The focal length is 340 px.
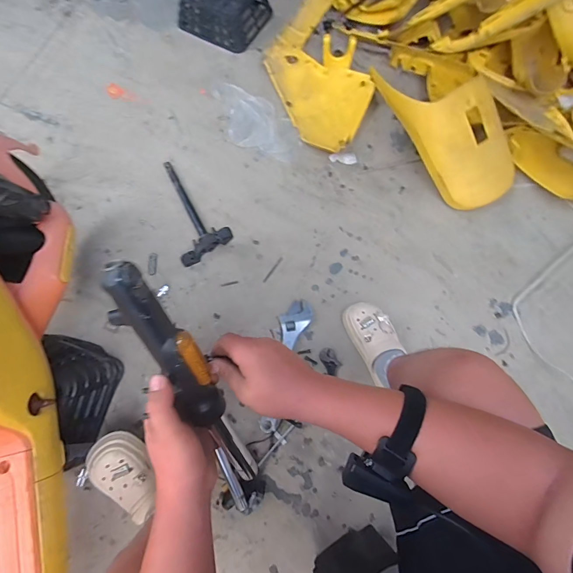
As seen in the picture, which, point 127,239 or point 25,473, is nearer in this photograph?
point 25,473

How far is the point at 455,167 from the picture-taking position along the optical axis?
100.0 centimetres

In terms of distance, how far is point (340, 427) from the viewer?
338 millimetres

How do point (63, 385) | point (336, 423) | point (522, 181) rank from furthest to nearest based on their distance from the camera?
1. point (522, 181)
2. point (63, 385)
3. point (336, 423)

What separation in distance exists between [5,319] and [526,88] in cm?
157.4

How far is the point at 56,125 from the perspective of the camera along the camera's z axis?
3.868 ft

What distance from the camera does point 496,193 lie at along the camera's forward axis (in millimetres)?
1035

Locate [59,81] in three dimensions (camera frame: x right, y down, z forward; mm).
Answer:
(-840, -758, 1240)

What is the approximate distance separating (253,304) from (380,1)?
1.268 metres

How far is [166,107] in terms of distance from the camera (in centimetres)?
119.8

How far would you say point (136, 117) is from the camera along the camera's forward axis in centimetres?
118.7

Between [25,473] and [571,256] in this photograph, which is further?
[571,256]

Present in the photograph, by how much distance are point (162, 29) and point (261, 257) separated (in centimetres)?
107.1

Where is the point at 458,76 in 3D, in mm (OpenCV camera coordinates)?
(540, -660, 1053)

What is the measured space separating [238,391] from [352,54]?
1.305 meters

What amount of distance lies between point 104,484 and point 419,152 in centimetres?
118.2

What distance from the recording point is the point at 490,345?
3.037ft

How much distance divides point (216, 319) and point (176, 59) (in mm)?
1023

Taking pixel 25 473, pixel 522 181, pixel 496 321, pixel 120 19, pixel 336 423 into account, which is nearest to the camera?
pixel 336 423

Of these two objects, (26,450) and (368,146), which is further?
(368,146)

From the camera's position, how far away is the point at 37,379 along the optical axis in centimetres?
62.3

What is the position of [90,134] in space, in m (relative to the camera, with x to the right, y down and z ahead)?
(-0.684, -0.530, 1.168)

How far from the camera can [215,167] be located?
1111 mm
